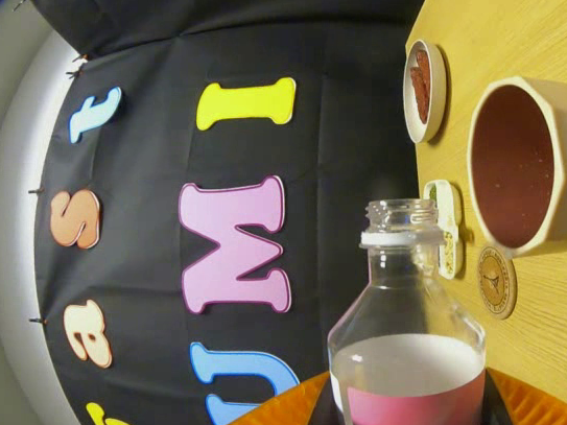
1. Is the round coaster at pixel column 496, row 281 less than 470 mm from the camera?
yes
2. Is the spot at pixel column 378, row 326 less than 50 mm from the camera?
no
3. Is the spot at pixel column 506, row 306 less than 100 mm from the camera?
no
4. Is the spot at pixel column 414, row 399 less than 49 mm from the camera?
no
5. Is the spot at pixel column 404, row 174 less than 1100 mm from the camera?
yes
